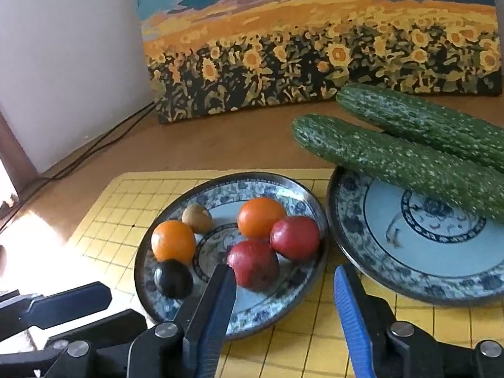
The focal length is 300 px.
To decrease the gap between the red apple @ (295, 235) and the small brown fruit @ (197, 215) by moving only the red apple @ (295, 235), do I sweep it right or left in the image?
Left.
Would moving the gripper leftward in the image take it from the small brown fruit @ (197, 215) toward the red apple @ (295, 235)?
No.
